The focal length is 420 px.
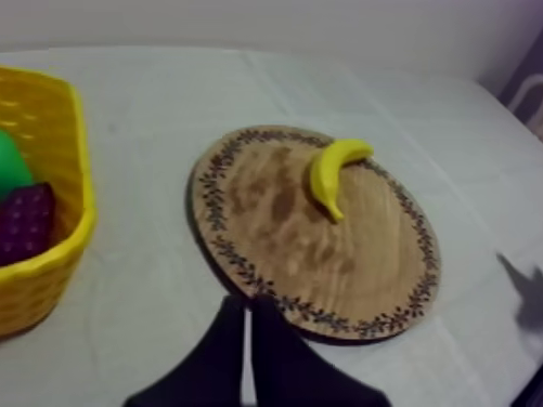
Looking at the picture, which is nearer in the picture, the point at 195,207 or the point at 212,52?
the point at 195,207

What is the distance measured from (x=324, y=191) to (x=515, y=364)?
0.30 m

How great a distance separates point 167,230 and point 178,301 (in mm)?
79

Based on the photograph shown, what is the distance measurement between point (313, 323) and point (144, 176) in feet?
0.75

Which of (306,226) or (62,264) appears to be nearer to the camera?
(62,264)

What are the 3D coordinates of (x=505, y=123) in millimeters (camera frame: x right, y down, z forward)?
(584, -196, 911)

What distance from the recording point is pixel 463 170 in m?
0.66

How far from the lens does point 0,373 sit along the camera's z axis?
0.779 feet

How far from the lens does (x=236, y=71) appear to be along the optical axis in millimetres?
649

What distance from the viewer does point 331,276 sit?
1.270 feet

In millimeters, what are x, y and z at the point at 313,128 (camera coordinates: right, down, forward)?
(61, -108, 595)

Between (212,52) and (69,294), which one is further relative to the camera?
(212,52)

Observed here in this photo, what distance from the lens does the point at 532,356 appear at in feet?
1.33

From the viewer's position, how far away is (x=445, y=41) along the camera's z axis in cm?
90.5

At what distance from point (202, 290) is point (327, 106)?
1.346 feet

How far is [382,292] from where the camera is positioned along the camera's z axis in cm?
39.3

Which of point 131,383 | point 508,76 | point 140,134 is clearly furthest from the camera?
point 508,76

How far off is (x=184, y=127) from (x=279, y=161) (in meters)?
0.13

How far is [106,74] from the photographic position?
21.67 inches

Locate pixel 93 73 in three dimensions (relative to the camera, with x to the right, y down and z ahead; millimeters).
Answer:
(-252, -189, 542)

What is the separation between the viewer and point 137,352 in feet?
0.96

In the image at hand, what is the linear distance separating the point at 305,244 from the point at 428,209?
0.760ft

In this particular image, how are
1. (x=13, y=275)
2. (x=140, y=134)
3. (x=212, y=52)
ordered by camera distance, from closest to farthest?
(x=13, y=275) < (x=140, y=134) < (x=212, y=52)
